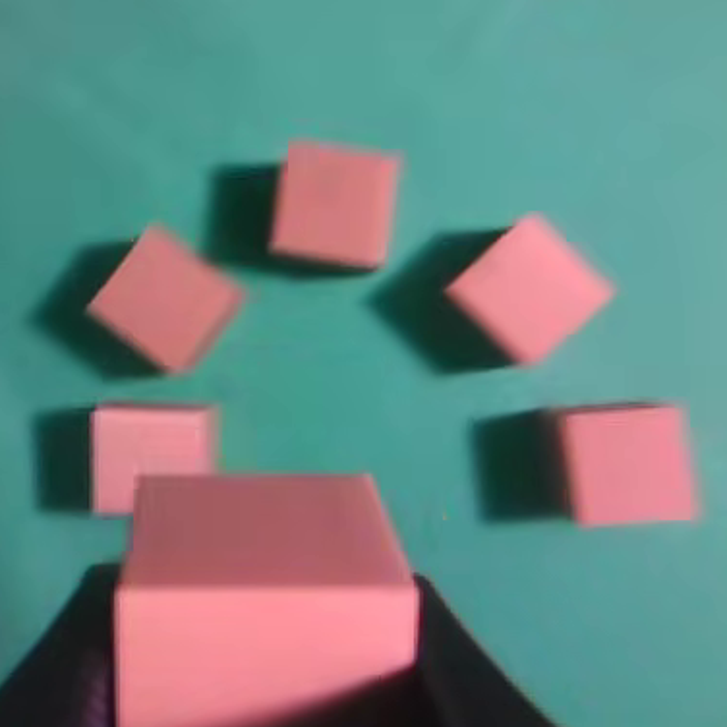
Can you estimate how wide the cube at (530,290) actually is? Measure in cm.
Around 3.1 cm.
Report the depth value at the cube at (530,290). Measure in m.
Around 0.248 m.
